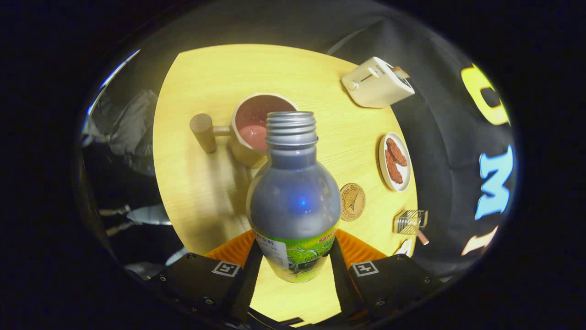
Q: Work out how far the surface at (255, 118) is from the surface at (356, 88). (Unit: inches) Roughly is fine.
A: About 13 in, straight-line.
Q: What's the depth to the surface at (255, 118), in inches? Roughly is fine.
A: 9 in, roughly.
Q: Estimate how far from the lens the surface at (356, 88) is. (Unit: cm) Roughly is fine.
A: Estimated at 35 cm.
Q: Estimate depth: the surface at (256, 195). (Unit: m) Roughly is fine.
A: It's roughly 0.08 m from the lens.
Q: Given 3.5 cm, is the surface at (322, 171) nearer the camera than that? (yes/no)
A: No.
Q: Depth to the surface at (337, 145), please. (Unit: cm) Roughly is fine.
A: I'd estimate 33 cm.
